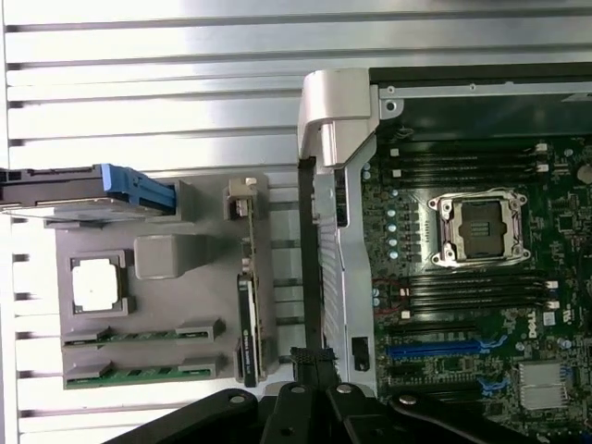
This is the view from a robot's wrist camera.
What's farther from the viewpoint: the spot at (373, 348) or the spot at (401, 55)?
the spot at (401, 55)
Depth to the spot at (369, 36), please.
15.3 inches
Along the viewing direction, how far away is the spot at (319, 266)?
14.1 inches
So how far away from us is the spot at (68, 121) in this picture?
14.9 inches
